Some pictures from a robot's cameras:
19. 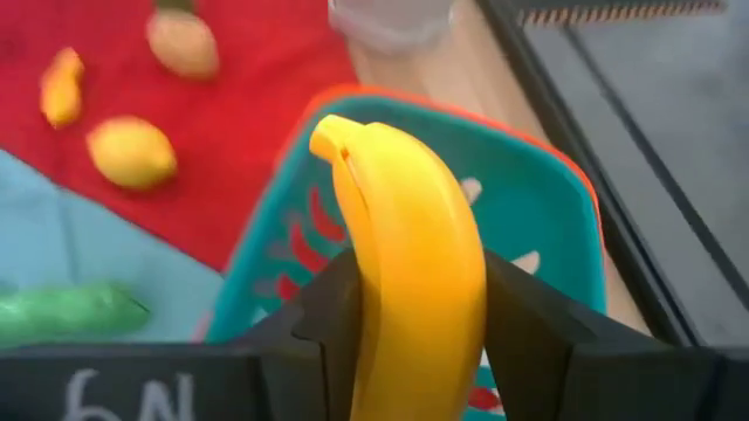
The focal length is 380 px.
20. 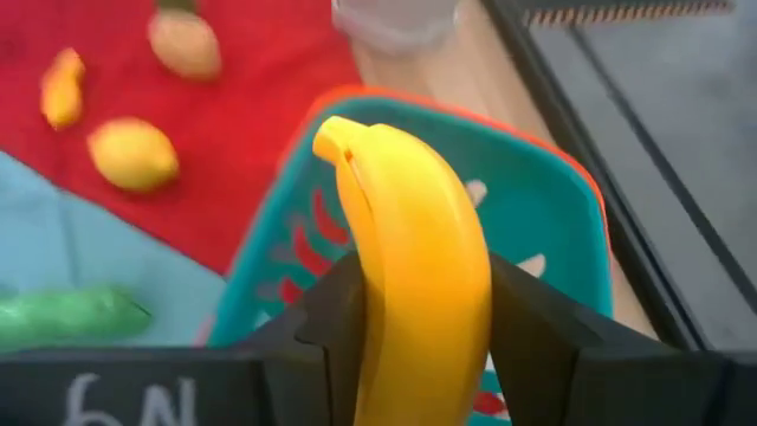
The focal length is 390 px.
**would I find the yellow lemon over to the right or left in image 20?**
Left

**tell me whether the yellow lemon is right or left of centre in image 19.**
Left

